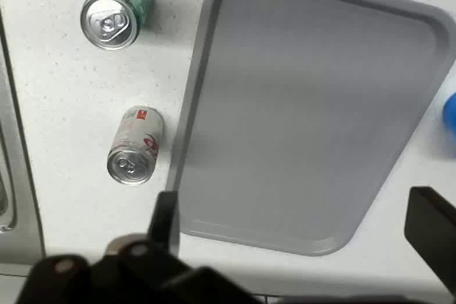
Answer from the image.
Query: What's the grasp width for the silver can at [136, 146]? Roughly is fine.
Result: 6 cm
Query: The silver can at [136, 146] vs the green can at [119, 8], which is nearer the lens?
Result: the green can
